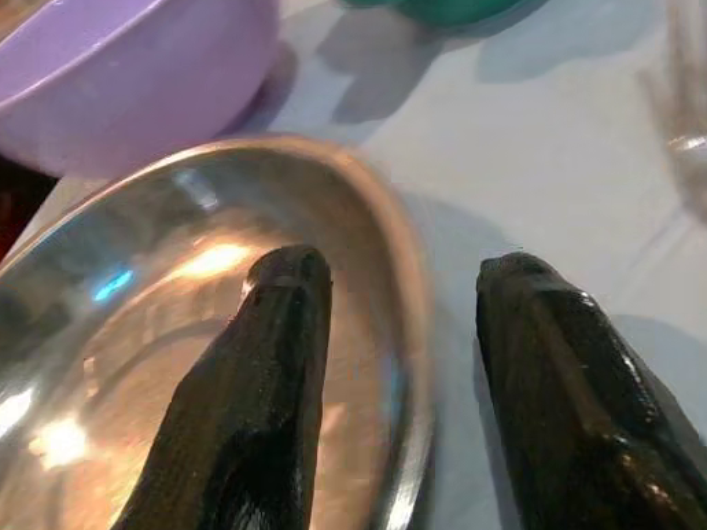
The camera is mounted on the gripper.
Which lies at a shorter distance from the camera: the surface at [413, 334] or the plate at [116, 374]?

The surface at [413, 334].

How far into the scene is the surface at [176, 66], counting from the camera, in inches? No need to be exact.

7 in.

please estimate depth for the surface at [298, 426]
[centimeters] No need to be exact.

7 cm.

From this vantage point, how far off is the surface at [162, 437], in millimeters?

63 mm.

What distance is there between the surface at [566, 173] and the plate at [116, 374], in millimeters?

145 mm.

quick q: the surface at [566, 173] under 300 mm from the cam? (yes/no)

Yes.

